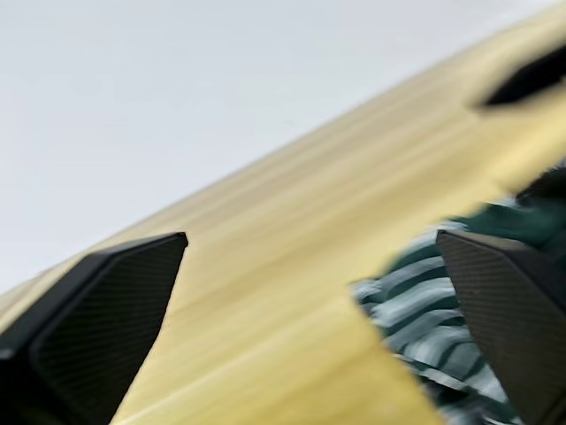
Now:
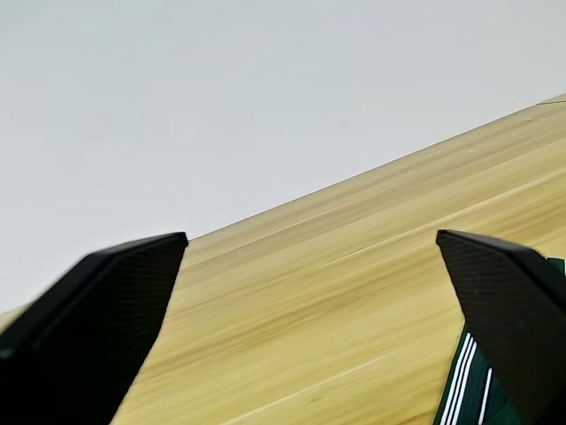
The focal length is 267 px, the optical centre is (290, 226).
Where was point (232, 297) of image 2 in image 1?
[225, 257]
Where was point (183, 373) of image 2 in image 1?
[183, 331]
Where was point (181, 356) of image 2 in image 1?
[179, 316]
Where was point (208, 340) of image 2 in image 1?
[204, 299]
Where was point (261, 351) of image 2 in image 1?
[259, 303]
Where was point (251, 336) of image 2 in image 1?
[248, 291]
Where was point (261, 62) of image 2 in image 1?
out of view
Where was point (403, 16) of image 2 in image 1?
out of view
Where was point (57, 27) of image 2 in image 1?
out of view
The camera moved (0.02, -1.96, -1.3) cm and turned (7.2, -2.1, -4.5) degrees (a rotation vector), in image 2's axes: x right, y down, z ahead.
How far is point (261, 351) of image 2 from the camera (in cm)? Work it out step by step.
Same point in image 1: (259, 303)
Lens distortion: small
Corrected for the turn = (259, 303) rotated by (-7.2, 2.1, 4.5) degrees = (260, 338)
Disparity in y = 338 − 351 = -13 px
Pixels from centre = 338 − 226 = 112 px
Depth = (focal length × move down − pixels from centre × move ahead) / disparity = (267 × (-1.96) − 112 × (-1.3)) / (-13) = (-523.32 − (-145.6)) / (-13) = -377.72 / (-13) = 29.1 cm
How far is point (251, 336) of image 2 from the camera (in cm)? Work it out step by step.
Same point in image 1: (248, 291)
Lens distortion: small
Corrected for the turn = (248, 291) rotated by (-7.2, 2.1, 4.5) degrees = (250, 324)
Disparity in y = 324 − 336 = -12 px
Pixels from centre = 324 − 226 = 98 px
Depth = (focal length × move down − pixels from centre × move ahead) / disparity = (267 × (-1.96) − 98 × (-1.3)) / (-12) = (-523.32 − (-127.4)) / (-12) = -395.92 / (-12) = 33.0 cm
